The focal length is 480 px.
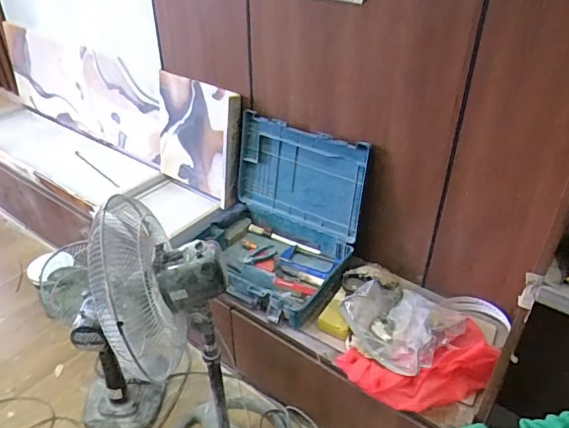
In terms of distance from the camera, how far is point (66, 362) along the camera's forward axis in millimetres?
1964

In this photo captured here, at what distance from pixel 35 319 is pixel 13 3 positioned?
59.78 inches

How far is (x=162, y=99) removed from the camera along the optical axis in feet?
6.542

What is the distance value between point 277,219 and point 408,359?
70.2 centimetres

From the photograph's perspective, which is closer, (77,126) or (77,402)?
(77,402)

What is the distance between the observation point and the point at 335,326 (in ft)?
4.555

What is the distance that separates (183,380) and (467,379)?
100.9 cm

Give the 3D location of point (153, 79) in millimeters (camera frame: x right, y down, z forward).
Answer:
(-538, -551, 1996)

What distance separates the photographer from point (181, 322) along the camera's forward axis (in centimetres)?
113.3

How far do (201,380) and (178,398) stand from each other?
0.341ft

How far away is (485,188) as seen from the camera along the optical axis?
138.0 centimetres

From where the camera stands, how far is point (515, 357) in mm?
1092

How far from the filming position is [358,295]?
1442mm

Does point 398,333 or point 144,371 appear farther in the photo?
point 398,333

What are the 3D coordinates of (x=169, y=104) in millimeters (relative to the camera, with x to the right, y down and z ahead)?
(-465, -440, 1954)

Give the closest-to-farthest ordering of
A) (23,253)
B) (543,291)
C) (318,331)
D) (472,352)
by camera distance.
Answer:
(543,291), (472,352), (318,331), (23,253)

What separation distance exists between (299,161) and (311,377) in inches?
27.75

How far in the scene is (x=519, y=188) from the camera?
4.684ft

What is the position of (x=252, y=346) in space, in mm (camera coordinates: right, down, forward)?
(-107, 434, 1594)

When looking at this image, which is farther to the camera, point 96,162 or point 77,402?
point 96,162

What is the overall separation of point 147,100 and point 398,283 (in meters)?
1.286

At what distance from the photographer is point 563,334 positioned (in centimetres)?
100.4

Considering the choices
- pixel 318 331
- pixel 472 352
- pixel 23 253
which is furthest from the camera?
pixel 23 253
